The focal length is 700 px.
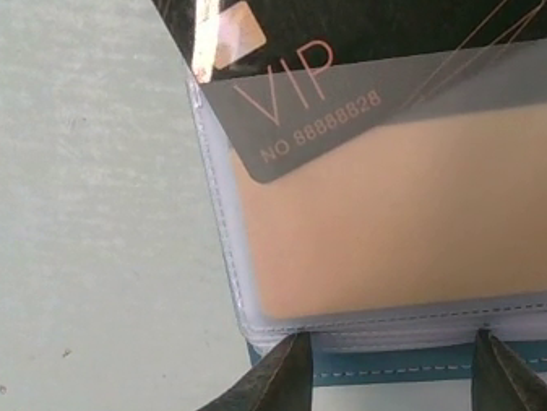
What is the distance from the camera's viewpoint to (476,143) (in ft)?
0.405

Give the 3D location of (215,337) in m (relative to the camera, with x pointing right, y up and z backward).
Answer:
(-0.013, -0.031, -0.166)

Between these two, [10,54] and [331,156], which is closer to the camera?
[331,156]

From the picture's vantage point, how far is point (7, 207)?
0.166 metres

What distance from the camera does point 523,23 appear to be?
119 millimetres

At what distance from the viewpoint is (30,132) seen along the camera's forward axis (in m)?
0.160

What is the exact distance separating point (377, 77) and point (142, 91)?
0.052 m

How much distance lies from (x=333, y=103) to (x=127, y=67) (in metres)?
0.047

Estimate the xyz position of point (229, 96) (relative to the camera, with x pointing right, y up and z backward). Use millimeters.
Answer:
(-7, 19, -133)

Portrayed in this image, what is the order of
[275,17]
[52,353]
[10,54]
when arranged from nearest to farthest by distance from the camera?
1. [275,17]
2. [10,54]
3. [52,353]

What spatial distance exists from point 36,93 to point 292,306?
2.75 inches

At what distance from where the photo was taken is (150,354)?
171mm

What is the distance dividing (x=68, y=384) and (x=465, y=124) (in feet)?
0.379

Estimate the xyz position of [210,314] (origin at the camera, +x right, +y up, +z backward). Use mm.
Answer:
(-14, -25, -164)

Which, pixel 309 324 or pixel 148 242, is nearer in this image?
pixel 309 324

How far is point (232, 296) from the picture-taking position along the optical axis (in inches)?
5.94

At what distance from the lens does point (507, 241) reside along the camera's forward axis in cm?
12.5

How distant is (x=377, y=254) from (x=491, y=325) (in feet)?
0.093

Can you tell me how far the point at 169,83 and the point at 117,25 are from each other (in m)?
0.015

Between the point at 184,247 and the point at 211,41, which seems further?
the point at 184,247

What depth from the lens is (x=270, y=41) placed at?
0.426 feet

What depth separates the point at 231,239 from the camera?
5.48 inches

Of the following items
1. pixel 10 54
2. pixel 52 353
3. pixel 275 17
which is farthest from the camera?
pixel 52 353
